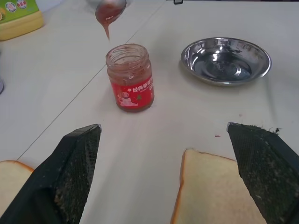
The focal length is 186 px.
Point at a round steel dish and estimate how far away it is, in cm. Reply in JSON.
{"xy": [186, 52], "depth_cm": 32.7}
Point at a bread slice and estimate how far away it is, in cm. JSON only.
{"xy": [220, 191], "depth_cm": 18.0}
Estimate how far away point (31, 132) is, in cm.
26.5
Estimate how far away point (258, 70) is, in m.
0.29
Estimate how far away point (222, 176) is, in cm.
19.0
